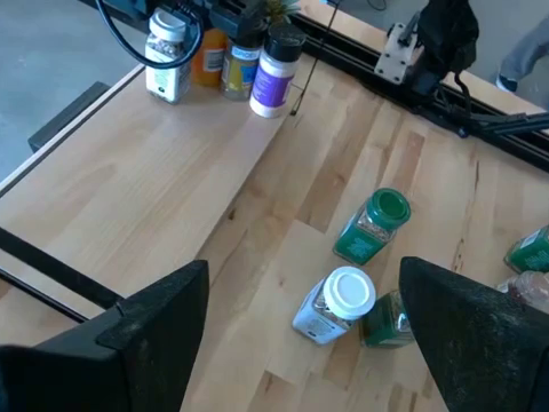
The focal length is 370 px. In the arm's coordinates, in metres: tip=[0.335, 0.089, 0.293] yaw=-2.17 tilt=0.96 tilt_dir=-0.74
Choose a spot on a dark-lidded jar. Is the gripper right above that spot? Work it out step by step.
Dark-lidded jar: at (382, 215)
Going straight down, the gripper lands at: (216, 401)
Gap right in the image ~ 0.147 m
Gap up in the image ~ 0.159 m
Image right, in the arm's axes = (cos(yaw), sin(yaw)) = (cos(-2.17), sin(-2.17)) = (-0.564, -0.826)
Image up, in the arm's axes = (-sin(yaw), cos(yaw)) = (0.826, -0.564)
Move = gap right * image right + gap up * image up = 0.147 * (-0.564, -0.826) + 0.159 * (0.826, -0.564) = (0.048, -0.211) m
New position = tip + move = (0.335, 0.089) + (0.048, -0.211) = (0.383, -0.122) m
Length of the move = sqrt(0.048**2 + (-0.211)**2) = 0.216 m
Lined up (within 0.02 m)? 0.216 >= 0.02, so no
